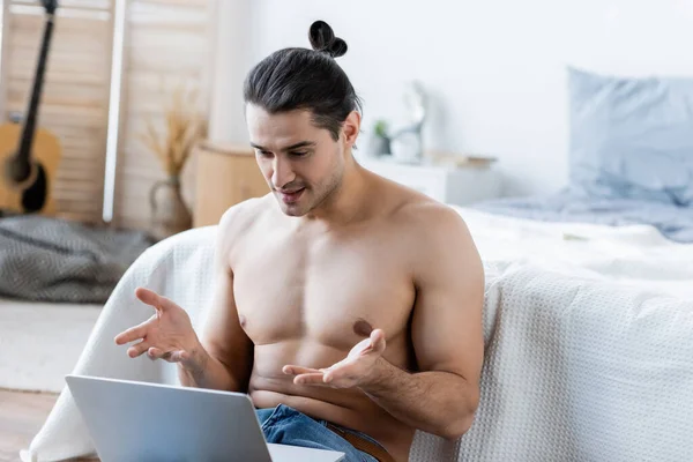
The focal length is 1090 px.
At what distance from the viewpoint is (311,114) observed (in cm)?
155

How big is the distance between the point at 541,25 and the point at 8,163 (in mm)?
2186

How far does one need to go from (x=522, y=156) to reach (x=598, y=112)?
602 mm

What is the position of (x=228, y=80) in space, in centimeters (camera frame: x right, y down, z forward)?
(-51, -65, 469)

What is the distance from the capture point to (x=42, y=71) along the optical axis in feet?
14.8

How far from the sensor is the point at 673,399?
1.57 m

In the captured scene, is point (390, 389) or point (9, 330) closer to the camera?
point (390, 389)

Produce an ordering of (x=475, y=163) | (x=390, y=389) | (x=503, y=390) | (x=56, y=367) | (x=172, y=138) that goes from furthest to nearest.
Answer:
(x=172, y=138)
(x=475, y=163)
(x=56, y=367)
(x=503, y=390)
(x=390, y=389)

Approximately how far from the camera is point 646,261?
2.14m

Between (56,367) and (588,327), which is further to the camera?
(56,367)

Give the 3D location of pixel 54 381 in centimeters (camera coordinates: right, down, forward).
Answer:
(-78, 41, 294)

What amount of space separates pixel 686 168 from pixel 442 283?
1.96m

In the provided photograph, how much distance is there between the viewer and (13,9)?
15.3ft

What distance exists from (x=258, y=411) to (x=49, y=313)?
7.50 feet

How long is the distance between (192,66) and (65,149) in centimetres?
66

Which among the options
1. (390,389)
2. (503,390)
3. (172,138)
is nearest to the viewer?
(390,389)

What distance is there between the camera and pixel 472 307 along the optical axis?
5.05 ft

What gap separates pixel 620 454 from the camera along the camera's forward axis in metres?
1.61

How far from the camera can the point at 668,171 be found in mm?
3277

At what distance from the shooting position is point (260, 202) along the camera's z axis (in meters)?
1.81

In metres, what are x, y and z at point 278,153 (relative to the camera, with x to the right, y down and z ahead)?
(-0.10, -0.11, 1.55)

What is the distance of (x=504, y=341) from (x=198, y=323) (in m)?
0.66

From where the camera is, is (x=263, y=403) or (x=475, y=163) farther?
(x=475, y=163)
